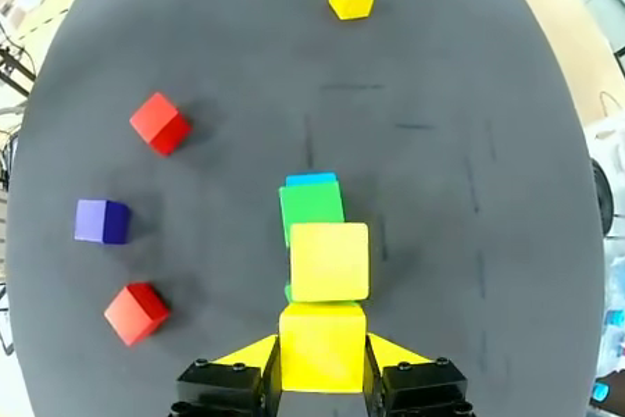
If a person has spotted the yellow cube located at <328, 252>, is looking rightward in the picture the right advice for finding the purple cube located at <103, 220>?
no

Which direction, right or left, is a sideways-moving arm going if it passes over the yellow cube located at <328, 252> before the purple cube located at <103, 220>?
left

